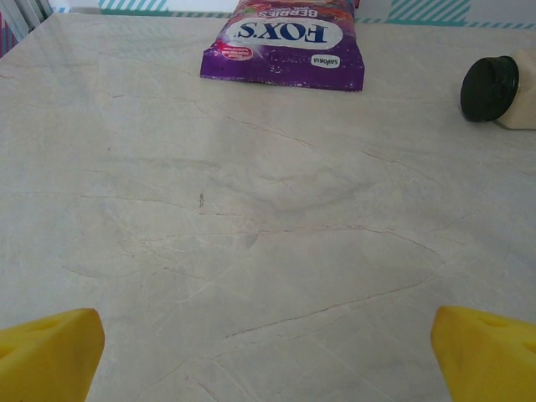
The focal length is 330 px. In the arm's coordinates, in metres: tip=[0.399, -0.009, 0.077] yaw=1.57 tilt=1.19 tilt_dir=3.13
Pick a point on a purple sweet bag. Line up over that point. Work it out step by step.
Purple sweet bag: at (284, 43)
Going straight down, the gripper lands at: (262, 380)
Offset right in the image ≈ 0.019 m
Offset up in the image ≈ 0.247 m
Image right, in the arm's axes = (cos(yaw), sin(yaw)) = (cos(1.57), sin(1.57)) = (0.001, 1.000)
Image up, in the arm's axes = (-sin(yaw), cos(yaw)) = (-1.000, 0.001)
Move = offset right × image right + offset up × image up = 0.019 × (0.001, 1.000) + 0.247 × (-1.000, 0.001) = (-0.247, 0.019) m
Target = tip + move = (0.399, -0.009) + (-0.247, 0.019) = (0.152, 0.010) m
Distance to move = √((-0.247)² + 0.019²) = 0.248 m
Lined up before the move (within 0.02 m)? 0.248 ≥ 0.02, so no
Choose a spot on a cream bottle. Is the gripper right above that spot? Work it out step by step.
Cream bottle: at (494, 88)
Going straight down, the gripper lands at: (262, 380)
Offset right in the image ≈ 0.159 m
Offset up in the image ≈ 0.170 m
Image right, in the arm's axes = (cos(yaw), sin(yaw)) = (cos(1.57), sin(1.57)) = (0.001, 1.000)
Image up, in the arm's axes = (-sin(yaw), cos(yaw)) = (-1.000, 0.001)
Move = offset right × image right + offset up × image up = 0.159 × (0.001, 1.000) + 0.170 × (-1.000, 0.001) = (-0.170, 0.159) m
Target = tip + move = (0.399, -0.009) + (-0.170, 0.159) = (0.229, 0.150) m
Distance to move = √((-0.170)² + 0.159²) = 0.233 m
Lined up (within 0.02 m)? 0.233 ≥ 0.02, so no
